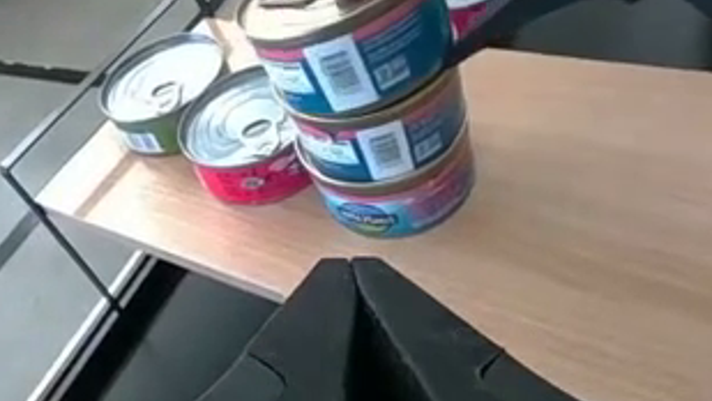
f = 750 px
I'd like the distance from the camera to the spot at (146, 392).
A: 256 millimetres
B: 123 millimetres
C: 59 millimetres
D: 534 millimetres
D
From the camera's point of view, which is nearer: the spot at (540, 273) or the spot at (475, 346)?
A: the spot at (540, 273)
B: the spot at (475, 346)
B
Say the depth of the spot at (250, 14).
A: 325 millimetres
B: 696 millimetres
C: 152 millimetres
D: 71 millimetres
A
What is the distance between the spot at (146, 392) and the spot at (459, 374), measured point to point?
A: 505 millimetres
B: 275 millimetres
A
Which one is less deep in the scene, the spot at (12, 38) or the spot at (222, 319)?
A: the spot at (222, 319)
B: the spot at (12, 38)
A
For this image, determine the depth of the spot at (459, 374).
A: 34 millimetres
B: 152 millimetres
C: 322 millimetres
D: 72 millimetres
D
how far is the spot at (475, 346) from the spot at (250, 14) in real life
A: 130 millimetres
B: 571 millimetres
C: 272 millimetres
C
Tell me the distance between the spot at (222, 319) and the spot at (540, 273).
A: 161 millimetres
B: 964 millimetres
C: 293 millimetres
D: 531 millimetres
C
